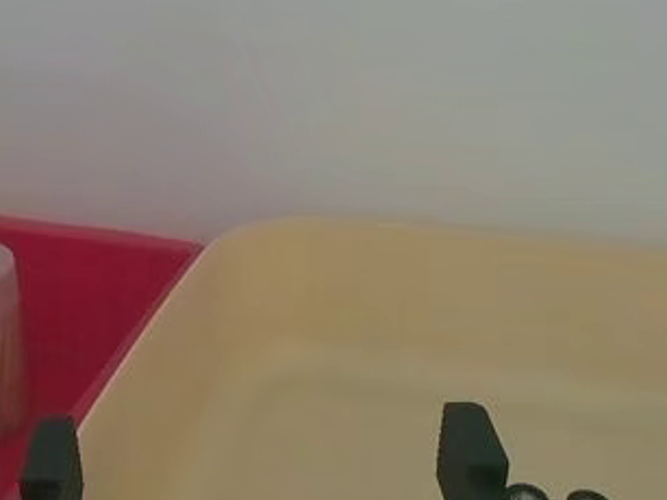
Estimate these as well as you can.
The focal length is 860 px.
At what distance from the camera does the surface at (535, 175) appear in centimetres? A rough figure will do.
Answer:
41 cm.
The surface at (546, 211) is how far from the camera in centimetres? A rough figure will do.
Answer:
42 cm.
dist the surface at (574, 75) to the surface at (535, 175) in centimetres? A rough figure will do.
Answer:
5 cm.
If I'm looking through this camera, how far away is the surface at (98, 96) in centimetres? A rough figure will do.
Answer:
43 cm.
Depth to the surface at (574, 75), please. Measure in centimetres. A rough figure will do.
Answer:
39 cm.
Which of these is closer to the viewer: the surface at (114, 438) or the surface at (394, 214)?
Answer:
The surface at (114, 438).
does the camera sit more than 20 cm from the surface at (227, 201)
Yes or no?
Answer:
Yes.
